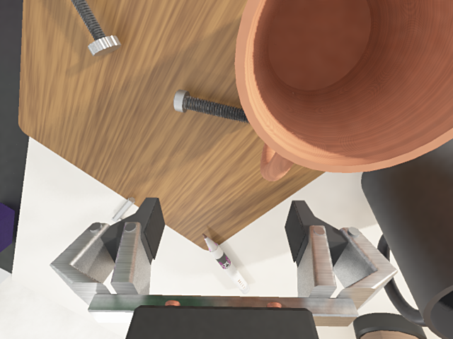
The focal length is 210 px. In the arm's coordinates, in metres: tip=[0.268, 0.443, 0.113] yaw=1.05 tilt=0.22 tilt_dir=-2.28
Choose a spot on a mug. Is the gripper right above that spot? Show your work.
Mug: at (345, 81)
Where the gripper would land: (250, 135)
Gap right in the picture ≈ 0.063 m
Gap up in the picture ≈ 0.055 m
Picture right, in the arm's axes = (cos(yaw), sin(yaw)) = (cos(1.05), sin(1.05)) = (0.498, 0.867)
Picture up, in the arm's axes = (-sin(yaw), cos(yaw)) = (-0.867, 0.498)
Move = gap right × picture right + gap up × picture up = 0.063 × (0.498, 0.867) + 0.055 × (-0.867, 0.498) = (-0.016, 0.082) m
Target = tip + move = (0.268, 0.443) + (-0.016, 0.082) = (0.252, 0.525) m
Length of the move = √((-0.016)² + 0.082²) = 0.084 m
Lined up (within 0.02 m)? 0.084 ≥ 0.02, so no
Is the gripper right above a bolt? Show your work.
Bolt: at (207, 106)
Where the gripper would land: (250, 135)
Gap right in the picture ≈ -0.037 m
Gap up in the picture ≈ 0.027 m
Picture right, in the arm's axes = (cos(yaw), sin(yaw)) = (cos(1.05), sin(1.05)) = (0.498, 0.867)
Picture up, in the arm's axes = (-sin(yaw), cos(yaw)) = (-0.867, 0.498)
Move = gap right × picture right + gap up × picture up = -0.037 × (0.498, 0.867) + 0.027 × (-0.867, 0.498) = (-0.042, -0.019) m
Target = tip + move = (0.268, 0.443) + (-0.042, -0.019) = (0.226, 0.424) m
Length of the move = √((-0.042)² + (-0.019)²) = 0.046 m
Lined up (within 0.02 m)? 0.046 ≥ 0.02, so no
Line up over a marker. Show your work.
Marker: at (227, 265)
Where the gripper would land: (250, 135)
Gap right in the picture ≈ -0.015 m
Gap up in the picture ≈ -0.201 m
Picture right, in the arm's axes = (cos(yaw), sin(yaw)) = (cos(1.05), sin(1.05)) = (0.498, 0.867)
Picture up, in the arm's axes = (-sin(yaw), cos(yaw)) = (-0.867, 0.498)
Move = gap right × picture right + gap up × picture up = -0.015 × (0.498, 0.867) + (-0.201) × (-0.867, 0.498) = (0.167, -0.113) m
Target = tip + move = (0.268, 0.443) + (0.167, -0.113) = (0.435, 0.330) m
Length of the move = √(0.167² + (-0.113)²) = 0.202 m
Lined up to begin with (within 0.02 m)? 0.202 ≥ 0.02, so no
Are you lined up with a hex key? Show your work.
Hex key: at (123, 210)
Where the gripper would land: (250, 135)
Gap right in the picture ≈ -0.166 m
Gap up in the picture ≈ -0.131 m
Picture right, in the arm's axes = (cos(yaw), sin(yaw)) = (cos(1.05), sin(1.05)) = (0.498, 0.867)
Picture up, in the arm's axes = (-sin(yaw), cos(yaw)) = (-0.867, 0.498)
Move = gap right × picture right + gap up × picture up = -0.166 × (0.498, 0.867) + (-0.131) × (-0.867, 0.498) = (0.031, -0.209) m
Target = tip + move = (0.268, 0.443) + (0.031, -0.209) = (0.299, 0.234) m
Length of the move = √(0.031² + (-0.209)²) = 0.211 m
Lined up (within 0.02 m)? 0.211 ≥ 0.02, so no
